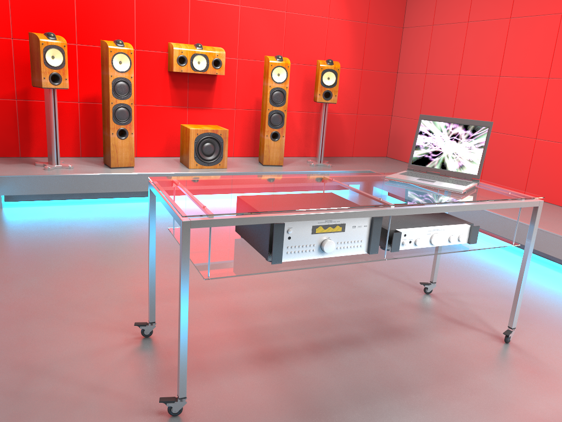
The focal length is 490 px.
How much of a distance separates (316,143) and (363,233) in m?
3.88

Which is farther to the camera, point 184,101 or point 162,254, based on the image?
point 184,101

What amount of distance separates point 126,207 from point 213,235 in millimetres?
2250

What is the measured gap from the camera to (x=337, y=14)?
17.2 feet

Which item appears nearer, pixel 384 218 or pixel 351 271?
pixel 384 218

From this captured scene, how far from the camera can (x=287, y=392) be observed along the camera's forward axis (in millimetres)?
1766

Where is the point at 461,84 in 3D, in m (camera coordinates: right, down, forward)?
(1.80, -1.27, 4.87)

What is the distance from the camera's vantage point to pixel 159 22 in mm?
4514

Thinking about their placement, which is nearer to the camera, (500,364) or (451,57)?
(500,364)

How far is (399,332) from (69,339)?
144 cm

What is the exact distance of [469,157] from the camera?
7.26 ft

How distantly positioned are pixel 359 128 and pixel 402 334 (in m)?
3.84

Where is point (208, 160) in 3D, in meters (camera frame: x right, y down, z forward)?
(-0.66, -0.46, 4.44)

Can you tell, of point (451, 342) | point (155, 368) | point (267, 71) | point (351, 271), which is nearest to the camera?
point (155, 368)

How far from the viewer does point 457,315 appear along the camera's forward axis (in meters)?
2.48

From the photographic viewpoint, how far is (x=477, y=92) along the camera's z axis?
469cm

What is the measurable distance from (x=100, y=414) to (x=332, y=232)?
0.98 m

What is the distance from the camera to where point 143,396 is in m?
1.69

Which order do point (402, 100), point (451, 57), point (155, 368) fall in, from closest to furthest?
point (155, 368) < point (451, 57) < point (402, 100)

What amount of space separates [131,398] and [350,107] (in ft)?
14.9

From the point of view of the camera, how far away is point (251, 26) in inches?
192

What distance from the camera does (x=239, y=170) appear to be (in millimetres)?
4472

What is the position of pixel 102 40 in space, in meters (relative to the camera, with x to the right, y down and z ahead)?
(-1.46, -1.40, 3.99)
